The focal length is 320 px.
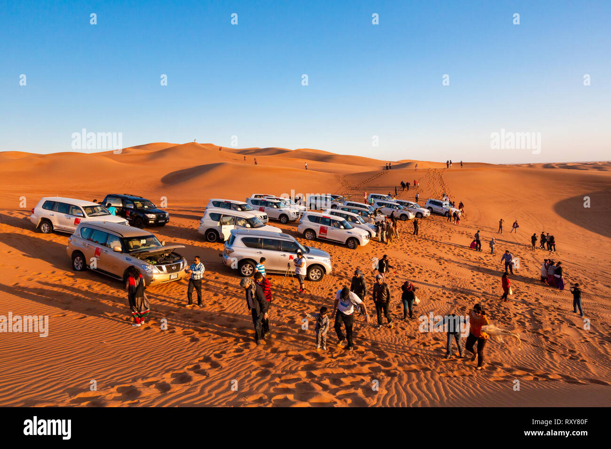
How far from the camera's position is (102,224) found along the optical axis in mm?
11703

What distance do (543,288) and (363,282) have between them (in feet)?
37.3

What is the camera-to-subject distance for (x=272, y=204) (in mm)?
24422

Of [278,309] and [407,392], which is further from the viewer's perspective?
[278,309]

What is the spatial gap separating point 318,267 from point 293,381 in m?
6.85

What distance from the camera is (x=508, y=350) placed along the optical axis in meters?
9.14

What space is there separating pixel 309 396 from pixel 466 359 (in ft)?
15.9

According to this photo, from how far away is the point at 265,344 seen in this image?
8.03 m

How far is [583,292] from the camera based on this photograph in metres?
15.6

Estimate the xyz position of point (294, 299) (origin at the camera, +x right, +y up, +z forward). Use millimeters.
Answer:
(-387, -2646, 11219)

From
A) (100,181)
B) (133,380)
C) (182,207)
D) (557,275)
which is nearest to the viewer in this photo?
(133,380)

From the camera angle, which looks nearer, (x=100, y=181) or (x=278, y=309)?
(x=278, y=309)

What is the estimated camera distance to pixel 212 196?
143 feet

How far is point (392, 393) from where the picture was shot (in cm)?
622

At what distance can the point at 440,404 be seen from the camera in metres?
5.93

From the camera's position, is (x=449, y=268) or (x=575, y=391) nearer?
(x=575, y=391)

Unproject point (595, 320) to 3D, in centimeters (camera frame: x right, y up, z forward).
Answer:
(1105, -366, 1220)

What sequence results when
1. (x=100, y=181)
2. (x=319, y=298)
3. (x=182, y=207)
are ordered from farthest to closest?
(x=100, y=181) → (x=182, y=207) → (x=319, y=298)

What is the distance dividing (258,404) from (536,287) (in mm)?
16027

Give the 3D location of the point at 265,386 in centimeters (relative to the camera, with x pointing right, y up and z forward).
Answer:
(-75, -306, 602)

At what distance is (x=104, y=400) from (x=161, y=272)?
5542 millimetres

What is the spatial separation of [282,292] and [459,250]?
14.9 metres
